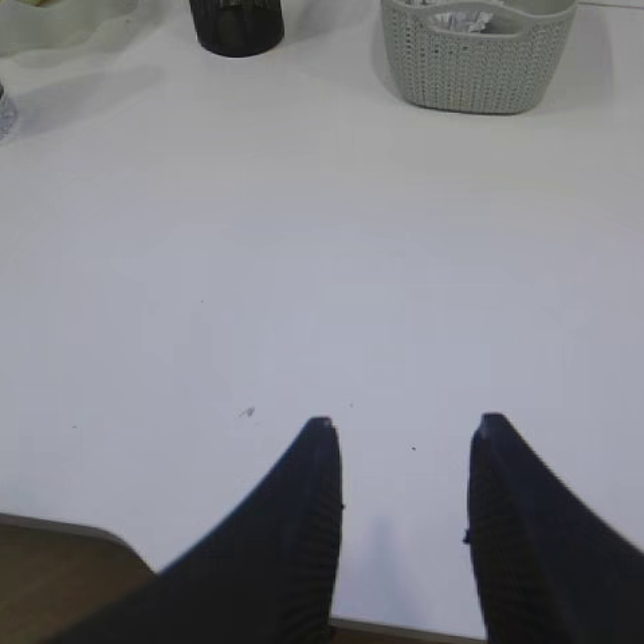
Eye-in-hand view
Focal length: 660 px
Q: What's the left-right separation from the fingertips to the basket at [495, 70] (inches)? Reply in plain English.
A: The lateral shift required before the jaws line up with the basket at [495, 70] is 3.2in to the right.
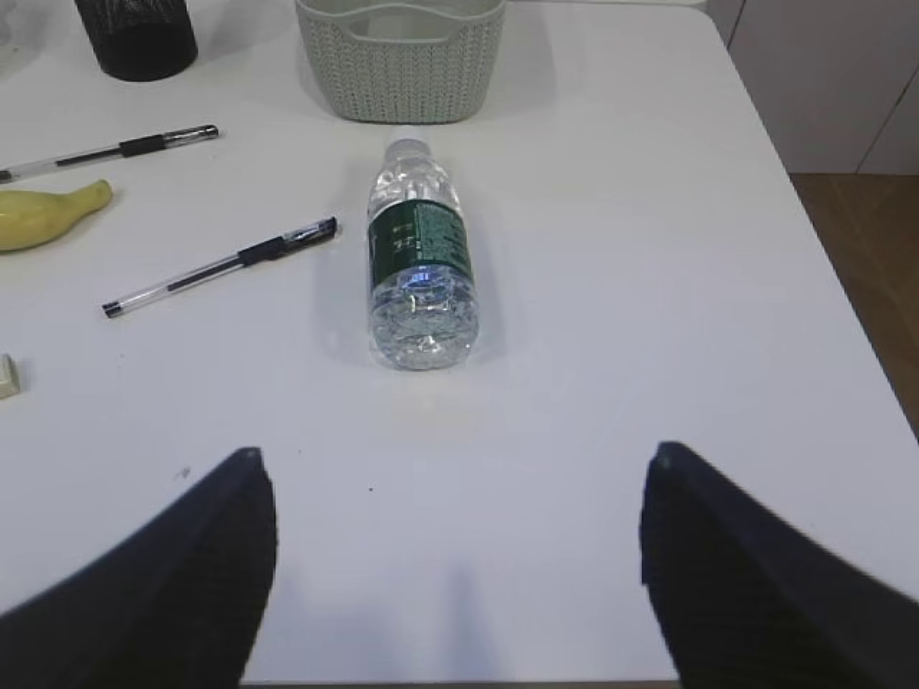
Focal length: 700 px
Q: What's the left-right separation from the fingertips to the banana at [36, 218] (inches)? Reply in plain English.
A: The lateral shift required before the jaws line up with the banana at [36, 218] is 9.9in to the left.
